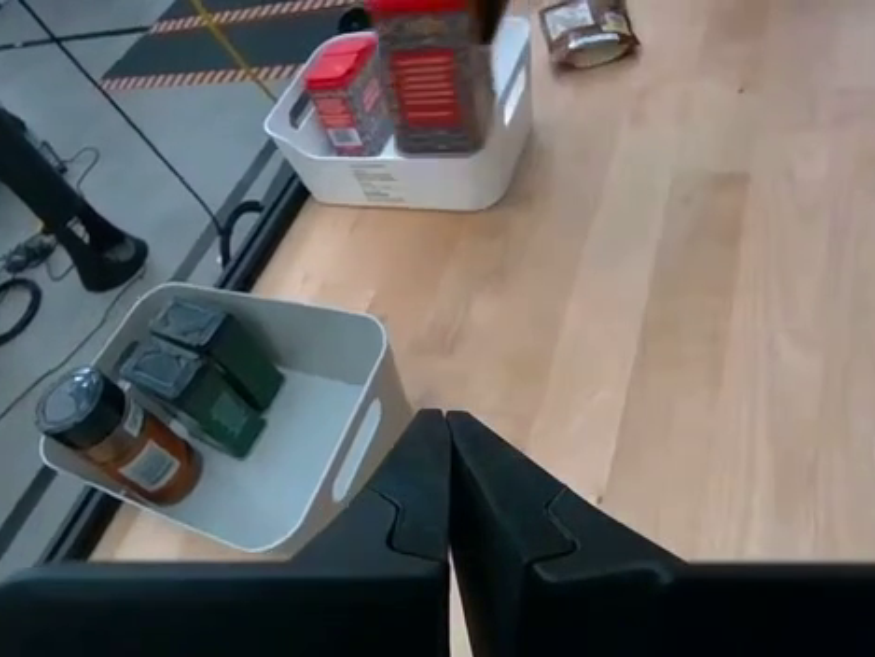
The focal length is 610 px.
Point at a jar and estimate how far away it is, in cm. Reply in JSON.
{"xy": [90, 417], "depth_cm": 32.5}
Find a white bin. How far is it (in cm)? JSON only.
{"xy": [269, 497], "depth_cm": 37.9}
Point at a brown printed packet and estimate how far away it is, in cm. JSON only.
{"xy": [592, 40], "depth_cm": 52.7}
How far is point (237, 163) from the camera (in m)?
2.196
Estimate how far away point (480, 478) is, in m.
0.077
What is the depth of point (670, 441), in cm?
32.4
